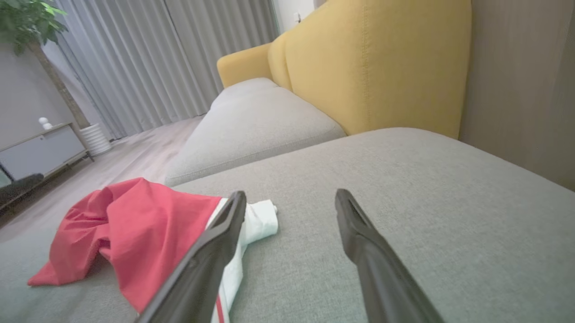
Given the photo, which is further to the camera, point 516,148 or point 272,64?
point 272,64

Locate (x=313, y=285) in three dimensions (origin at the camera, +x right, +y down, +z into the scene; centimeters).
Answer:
(2.2, 9.2, 19.1)

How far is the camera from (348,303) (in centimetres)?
17.3

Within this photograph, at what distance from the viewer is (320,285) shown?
18.9 cm

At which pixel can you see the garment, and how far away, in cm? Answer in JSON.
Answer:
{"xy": [134, 229], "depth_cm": 20.2}

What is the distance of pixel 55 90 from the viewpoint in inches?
101.45

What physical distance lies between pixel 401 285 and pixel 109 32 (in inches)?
164.59

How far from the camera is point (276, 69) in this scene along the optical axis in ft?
6.456

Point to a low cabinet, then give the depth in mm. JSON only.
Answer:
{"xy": [40, 150], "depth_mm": 1959}

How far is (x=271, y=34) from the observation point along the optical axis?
10.750 ft

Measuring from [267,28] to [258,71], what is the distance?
1123 mm

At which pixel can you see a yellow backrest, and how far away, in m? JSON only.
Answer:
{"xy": [373, 63], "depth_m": 0.522}

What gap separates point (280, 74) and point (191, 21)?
86.47 inches

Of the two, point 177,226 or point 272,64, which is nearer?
point 177,226

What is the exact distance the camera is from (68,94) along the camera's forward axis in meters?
2.628

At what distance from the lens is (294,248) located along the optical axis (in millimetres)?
226

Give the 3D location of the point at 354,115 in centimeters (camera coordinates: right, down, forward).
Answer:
(18.8, -18.2, 62.5)

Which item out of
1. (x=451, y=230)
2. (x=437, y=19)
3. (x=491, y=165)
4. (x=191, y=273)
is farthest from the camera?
(x=437, y=19)

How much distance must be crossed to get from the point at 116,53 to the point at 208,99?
4.313ft

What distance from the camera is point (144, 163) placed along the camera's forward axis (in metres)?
2.002
